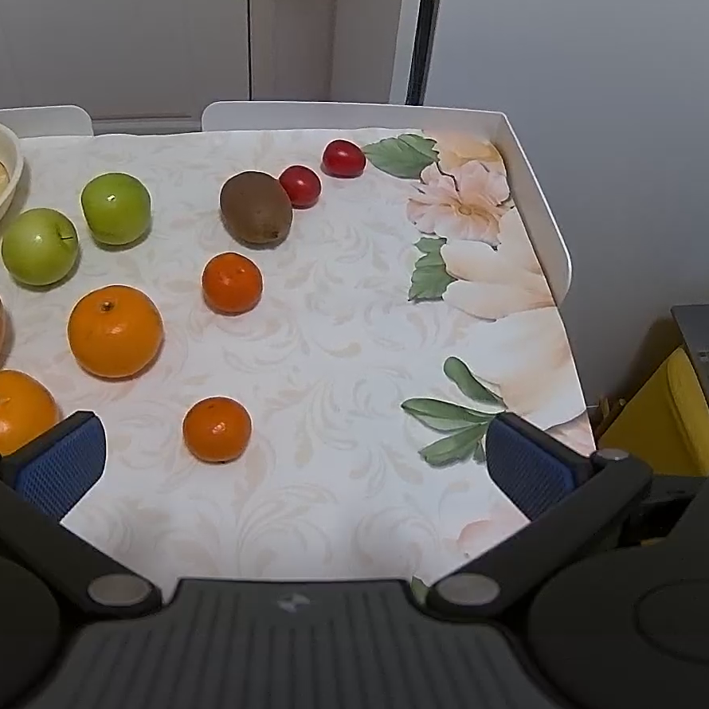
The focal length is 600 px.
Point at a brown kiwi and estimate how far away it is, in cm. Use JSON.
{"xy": [256, 208], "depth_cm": 42.0}
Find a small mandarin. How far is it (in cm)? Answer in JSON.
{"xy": [217, 428], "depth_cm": 30.6}
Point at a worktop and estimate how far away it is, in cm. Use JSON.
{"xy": [348, 345], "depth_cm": 37.7}
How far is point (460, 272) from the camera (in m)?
0.422
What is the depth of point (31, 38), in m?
1.318
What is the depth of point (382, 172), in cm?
50.1
